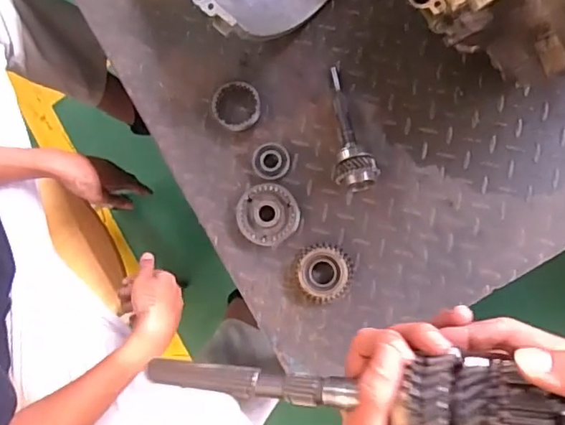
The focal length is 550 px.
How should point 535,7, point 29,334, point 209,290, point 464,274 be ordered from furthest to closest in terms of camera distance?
1. point 209,290
2. point 29,334
3. point 464,274
4. point 535,7

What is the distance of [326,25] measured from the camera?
2.473ft

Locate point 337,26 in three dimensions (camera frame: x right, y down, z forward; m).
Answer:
(0.074, -0.251, 0.751)

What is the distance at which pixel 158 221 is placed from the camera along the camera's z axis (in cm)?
147.5

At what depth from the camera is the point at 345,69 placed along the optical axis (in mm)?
745

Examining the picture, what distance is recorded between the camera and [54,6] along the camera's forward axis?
100.7cm

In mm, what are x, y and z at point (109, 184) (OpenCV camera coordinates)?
(-303, -48, 969)

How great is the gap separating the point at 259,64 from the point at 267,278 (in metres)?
0.294

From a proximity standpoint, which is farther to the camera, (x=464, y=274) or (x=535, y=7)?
(x=464, y=274)

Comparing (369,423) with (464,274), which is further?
(464,274)

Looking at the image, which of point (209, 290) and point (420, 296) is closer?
point (420, 296)

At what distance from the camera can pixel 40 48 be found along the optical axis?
0.993 metres

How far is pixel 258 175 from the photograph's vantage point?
74.6cm

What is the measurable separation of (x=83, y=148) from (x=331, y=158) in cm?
98.3

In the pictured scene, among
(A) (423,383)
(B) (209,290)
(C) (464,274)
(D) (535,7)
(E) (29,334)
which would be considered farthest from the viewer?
(B) (209,290)

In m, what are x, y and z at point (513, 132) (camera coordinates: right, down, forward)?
(0.293, -0.102, 0.705)

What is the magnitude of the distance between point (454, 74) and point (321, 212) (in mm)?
249

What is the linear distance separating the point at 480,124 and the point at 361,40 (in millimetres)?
192

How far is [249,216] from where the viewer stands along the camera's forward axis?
72.5 cm

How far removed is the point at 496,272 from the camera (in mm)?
692

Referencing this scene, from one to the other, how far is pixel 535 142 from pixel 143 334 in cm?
55.1

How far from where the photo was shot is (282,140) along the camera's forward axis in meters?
0.752

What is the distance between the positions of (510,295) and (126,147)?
43.14 inches
